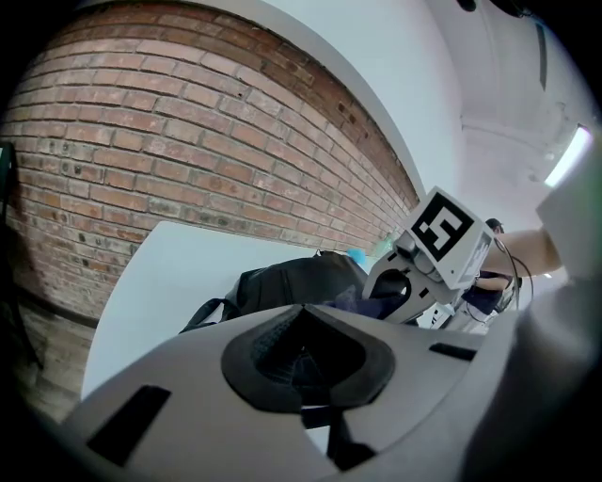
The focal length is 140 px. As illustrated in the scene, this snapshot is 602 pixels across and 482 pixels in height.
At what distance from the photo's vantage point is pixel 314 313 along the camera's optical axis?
0.091 m

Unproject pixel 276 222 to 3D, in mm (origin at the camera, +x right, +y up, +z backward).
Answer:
(-101, 60, -561)

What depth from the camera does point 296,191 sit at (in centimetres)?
54.3

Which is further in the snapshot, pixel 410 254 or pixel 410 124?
pixel 410 124

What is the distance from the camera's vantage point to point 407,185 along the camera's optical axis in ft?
3.112

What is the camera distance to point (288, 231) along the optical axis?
0.610m

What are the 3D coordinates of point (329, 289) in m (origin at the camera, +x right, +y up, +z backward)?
(0.054, -0.099, -0.258)

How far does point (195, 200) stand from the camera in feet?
1.252

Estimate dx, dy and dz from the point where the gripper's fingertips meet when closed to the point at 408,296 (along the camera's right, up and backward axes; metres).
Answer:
(0.126, -0.019, -0.035)

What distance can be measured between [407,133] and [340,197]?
0.475 metres

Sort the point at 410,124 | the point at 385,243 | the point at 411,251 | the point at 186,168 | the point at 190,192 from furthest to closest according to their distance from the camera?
the point at 385,243 > the point at 410,124 > the point at 190,192 > the point at 186,168 > the point at 411,251

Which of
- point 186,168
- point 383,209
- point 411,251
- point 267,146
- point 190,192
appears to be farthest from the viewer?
point 383,209

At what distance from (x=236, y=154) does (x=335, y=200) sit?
46.3 cm

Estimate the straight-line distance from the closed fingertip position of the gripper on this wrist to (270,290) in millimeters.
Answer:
148

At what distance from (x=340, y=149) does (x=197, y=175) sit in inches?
21.72

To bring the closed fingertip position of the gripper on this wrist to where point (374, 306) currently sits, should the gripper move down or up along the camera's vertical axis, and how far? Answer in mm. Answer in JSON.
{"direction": "down", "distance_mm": 40}

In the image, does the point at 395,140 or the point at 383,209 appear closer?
the point at 395,140

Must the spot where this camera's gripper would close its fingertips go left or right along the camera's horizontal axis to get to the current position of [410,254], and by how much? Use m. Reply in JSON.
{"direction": "right", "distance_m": 0.119}

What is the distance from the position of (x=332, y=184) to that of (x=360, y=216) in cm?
31.6

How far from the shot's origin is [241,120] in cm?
33.8

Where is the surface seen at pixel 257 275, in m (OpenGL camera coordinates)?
(-0.091, -0.078, -0.281)

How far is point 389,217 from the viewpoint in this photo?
1010 millimetres

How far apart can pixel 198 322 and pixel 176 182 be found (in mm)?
403

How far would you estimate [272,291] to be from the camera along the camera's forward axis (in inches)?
9.25

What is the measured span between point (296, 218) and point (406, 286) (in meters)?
0.497

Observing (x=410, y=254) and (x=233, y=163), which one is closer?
(x=410, y=254)

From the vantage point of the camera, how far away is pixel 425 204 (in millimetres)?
124
